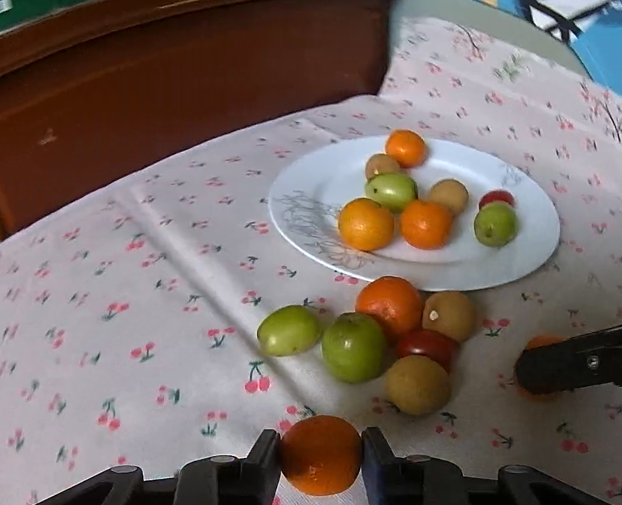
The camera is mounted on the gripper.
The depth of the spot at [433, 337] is 205 millimetres.
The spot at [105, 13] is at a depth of 290 millimetres.
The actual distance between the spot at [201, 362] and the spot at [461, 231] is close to 186 millimetres.
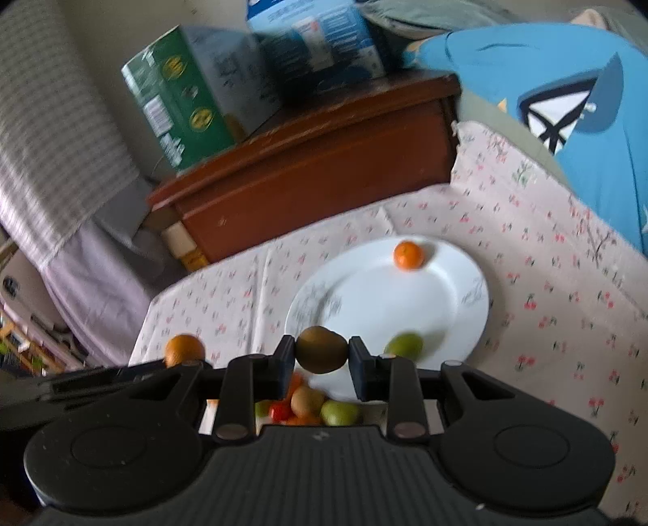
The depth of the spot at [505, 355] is 209 millimetres.
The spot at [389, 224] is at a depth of 404 millimetres.
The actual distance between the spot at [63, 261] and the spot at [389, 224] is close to 687 millimetres.
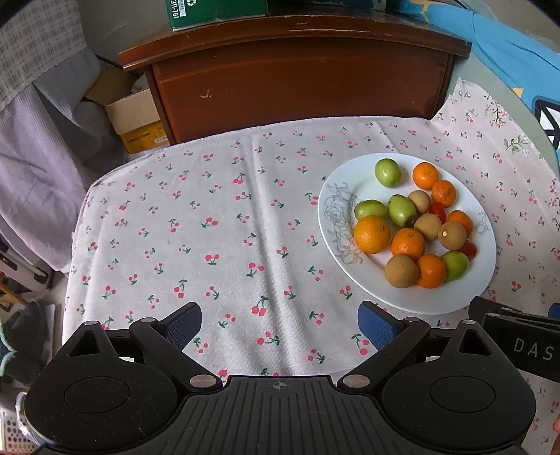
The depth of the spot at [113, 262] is 244 millimetres.
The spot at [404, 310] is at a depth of 203 millimetres.
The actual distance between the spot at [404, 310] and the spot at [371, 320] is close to 104 millimetres.
